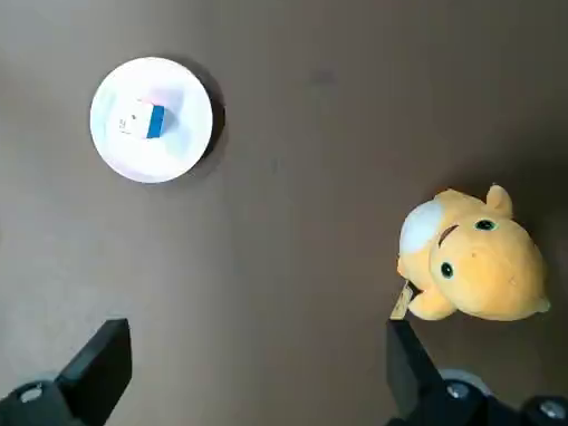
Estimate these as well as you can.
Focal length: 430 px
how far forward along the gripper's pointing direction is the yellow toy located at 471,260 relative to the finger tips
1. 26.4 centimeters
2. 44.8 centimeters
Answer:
1
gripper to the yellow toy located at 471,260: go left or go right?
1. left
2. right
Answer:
2
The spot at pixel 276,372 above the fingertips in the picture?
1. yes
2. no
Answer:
2
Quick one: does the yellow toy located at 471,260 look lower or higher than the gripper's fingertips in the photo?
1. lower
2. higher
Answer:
2
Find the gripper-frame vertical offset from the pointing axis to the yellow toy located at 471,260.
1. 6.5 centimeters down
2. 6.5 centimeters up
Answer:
1
